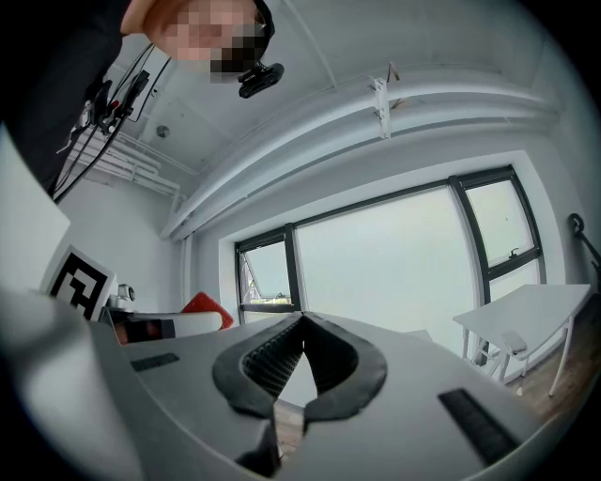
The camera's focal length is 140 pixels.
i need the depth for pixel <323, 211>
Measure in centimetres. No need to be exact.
I'd say 134 centimetres.
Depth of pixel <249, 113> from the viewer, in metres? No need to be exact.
Depth: 1.41 metres.
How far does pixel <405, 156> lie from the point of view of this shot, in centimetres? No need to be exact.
Approximately 82 centimetres.
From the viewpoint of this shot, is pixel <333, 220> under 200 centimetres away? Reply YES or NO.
YES
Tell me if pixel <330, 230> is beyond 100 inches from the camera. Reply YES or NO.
NO
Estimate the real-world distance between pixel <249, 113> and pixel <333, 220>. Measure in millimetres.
Just about 1766 millimetres.
